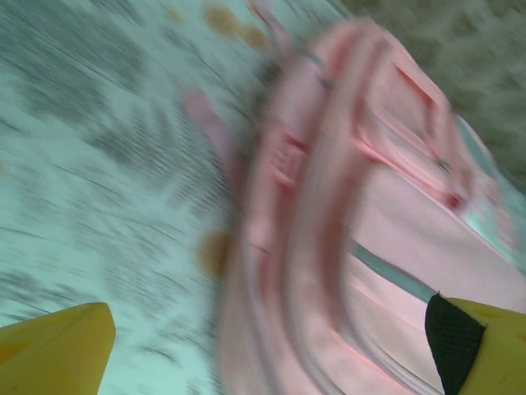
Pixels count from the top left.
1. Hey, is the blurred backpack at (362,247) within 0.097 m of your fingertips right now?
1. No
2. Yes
1.
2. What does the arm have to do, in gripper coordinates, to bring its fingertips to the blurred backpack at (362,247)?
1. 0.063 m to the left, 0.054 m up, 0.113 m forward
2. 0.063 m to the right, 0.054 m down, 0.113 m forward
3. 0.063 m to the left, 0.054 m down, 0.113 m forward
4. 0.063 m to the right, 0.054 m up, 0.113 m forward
2.
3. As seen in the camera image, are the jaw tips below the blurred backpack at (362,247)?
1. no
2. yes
2.
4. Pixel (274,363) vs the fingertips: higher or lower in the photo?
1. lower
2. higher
1.
